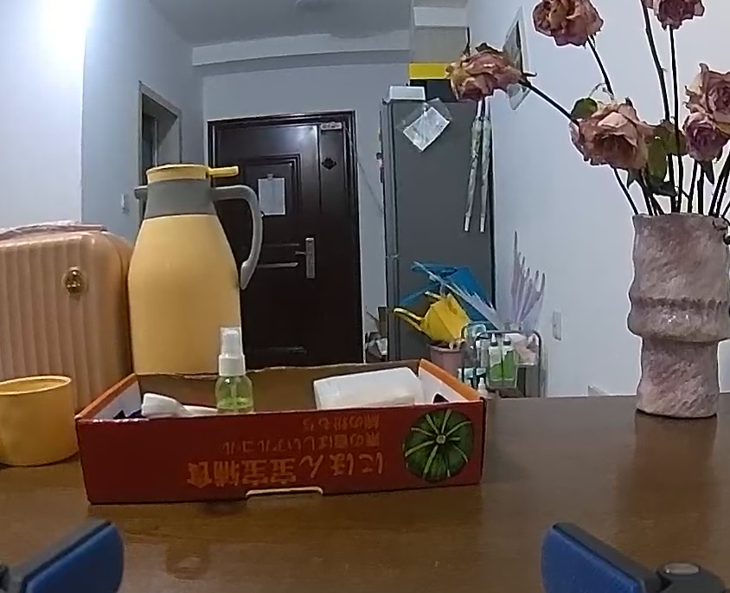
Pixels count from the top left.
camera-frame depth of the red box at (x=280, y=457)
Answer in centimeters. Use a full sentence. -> Measured from the camera, the red box at (x=280, y=457) is 48 cm away.
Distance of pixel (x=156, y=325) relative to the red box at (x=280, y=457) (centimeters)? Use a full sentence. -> The vector from the red box at (x=280, y=457) to pixel (x=156, y=325) has a length of 32 cm.
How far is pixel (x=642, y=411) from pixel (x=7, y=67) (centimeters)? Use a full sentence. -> The straight-line distance between pixel (x=642, y=411) and pixel (x=7, y=67) is 333 cm.
